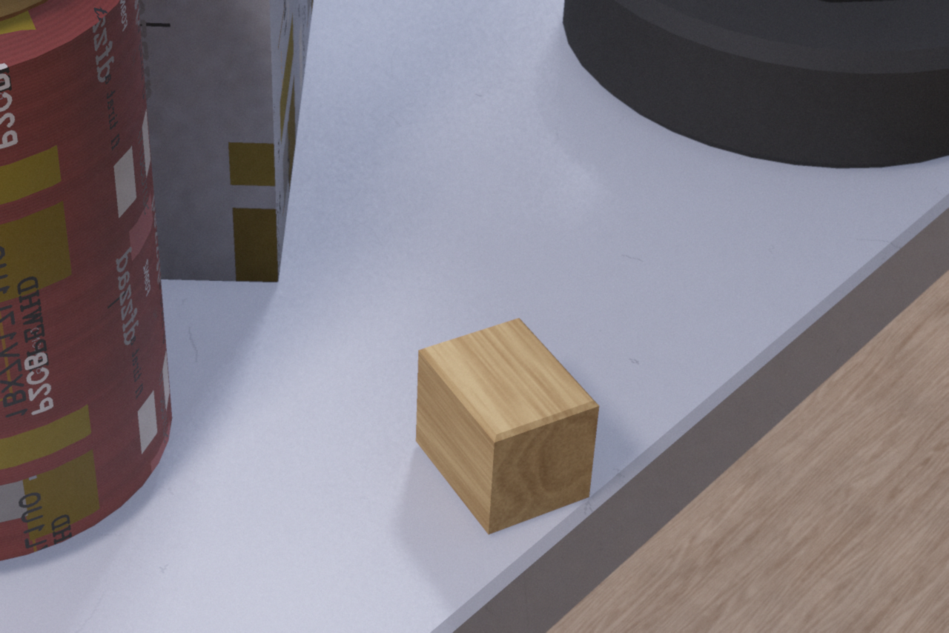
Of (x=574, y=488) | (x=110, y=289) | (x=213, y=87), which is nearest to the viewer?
(x=110, y=289)

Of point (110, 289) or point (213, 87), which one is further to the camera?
point (213, 87)

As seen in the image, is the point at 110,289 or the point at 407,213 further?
the point at 407,213

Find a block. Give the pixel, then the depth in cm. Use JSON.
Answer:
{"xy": [505, 424], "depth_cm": 35.2}

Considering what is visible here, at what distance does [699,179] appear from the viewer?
47.0cm

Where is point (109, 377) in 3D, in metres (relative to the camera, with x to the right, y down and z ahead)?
(-0.068, 0.011, 0.340)

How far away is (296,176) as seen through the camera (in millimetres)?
463

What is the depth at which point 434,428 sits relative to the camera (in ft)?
1.227

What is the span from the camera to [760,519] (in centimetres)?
168.3

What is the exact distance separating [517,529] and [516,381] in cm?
3.1

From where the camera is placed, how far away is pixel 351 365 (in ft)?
1.331

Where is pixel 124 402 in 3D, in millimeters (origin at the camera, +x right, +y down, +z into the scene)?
(-67, 16, 347)

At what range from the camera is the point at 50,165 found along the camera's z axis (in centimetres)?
30.3

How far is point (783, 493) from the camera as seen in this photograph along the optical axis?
1.712 metres

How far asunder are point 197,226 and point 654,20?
5.26 inches

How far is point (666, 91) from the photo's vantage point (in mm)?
477

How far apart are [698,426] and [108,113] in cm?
15.4
